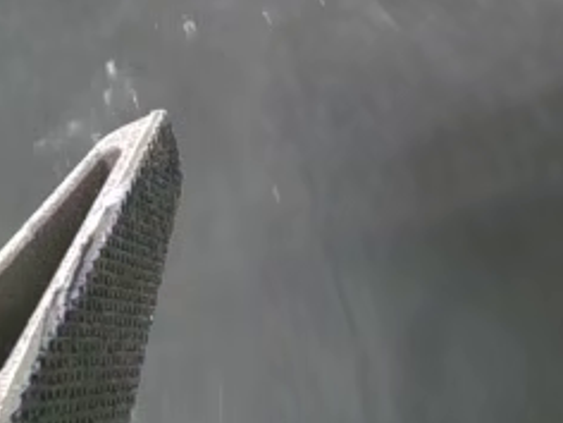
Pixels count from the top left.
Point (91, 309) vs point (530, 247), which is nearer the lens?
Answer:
point (91, 309)
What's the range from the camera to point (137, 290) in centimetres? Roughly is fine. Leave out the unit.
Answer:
11
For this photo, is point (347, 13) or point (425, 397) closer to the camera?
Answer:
point (425, 397)
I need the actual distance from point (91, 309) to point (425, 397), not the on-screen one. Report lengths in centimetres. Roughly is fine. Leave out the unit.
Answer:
23
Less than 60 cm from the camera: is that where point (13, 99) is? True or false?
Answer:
True
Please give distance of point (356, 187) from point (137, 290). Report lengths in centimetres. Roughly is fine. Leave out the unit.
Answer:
23
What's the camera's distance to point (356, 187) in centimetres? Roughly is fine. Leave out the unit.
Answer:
33
